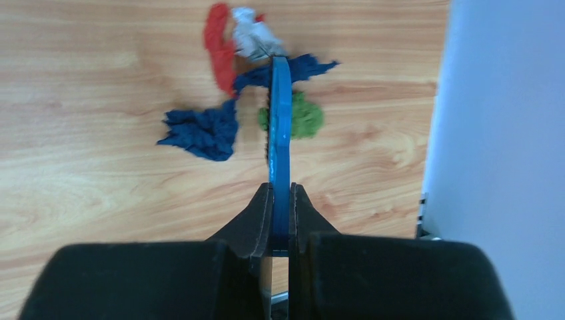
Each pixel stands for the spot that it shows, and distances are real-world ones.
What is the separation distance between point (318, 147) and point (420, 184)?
7.22 inches

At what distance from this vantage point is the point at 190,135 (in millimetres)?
254

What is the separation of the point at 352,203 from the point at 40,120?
0.332 m

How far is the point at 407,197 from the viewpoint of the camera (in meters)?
0.404

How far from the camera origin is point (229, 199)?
30.7cm

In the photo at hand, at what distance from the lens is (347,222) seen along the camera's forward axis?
379 mm

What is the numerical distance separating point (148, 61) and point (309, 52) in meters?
0.151

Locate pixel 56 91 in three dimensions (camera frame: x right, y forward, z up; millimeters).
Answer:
(-178, 225, 54)

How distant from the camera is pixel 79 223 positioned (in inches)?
10.26

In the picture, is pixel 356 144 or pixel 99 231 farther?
pixel 356 144

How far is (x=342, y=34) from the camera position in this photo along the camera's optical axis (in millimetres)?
296

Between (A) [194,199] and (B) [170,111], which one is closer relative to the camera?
(B) [170,111]

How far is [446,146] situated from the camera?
0.429 meters

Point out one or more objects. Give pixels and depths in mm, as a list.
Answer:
- bench (100,67): 230 mm
- scraps (200,130): 258 mm
- brush (280,120): 123 mm

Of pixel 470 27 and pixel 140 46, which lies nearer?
pixel 140 46

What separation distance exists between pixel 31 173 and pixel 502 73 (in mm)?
502

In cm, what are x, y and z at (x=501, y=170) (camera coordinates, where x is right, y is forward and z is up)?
(28.2, 36.0, -1.5)

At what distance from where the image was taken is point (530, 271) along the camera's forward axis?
0.346m
